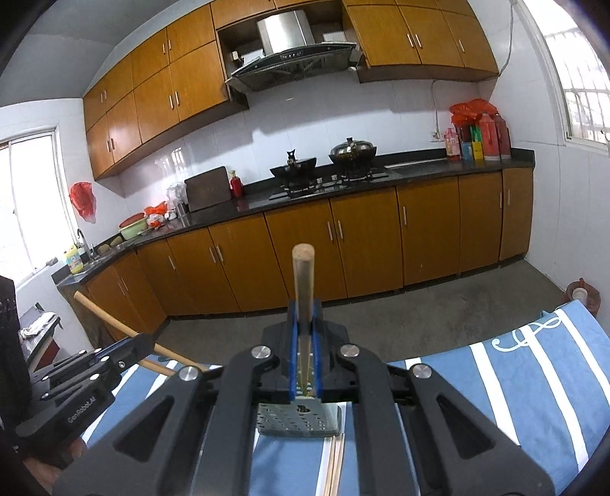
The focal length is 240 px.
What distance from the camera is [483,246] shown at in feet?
4.106

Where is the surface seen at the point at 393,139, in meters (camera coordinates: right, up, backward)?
(0.683, 0.839, -1.567)

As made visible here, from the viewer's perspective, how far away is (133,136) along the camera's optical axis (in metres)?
1.346

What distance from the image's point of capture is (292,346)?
7.9 cm

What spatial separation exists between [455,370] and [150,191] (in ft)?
8.265

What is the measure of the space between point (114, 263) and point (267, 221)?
3.880ft

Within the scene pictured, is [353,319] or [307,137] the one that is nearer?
[353,319]

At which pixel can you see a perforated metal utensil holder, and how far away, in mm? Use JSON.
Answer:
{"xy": [299, 422], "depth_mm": 241}

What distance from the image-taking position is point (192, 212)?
185.9cm

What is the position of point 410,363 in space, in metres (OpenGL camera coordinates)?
(0.186, -0.200, -0.346)

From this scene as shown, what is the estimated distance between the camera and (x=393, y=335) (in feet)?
3.797

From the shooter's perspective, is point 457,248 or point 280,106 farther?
point 280,106

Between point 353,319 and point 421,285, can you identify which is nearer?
point 353,319

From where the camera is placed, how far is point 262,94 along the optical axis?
1.520 metres

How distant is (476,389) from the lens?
0.244 metres

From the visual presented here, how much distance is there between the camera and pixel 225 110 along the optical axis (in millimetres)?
1416

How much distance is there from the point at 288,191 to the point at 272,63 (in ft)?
2.755

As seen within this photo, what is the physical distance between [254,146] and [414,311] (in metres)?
1.636
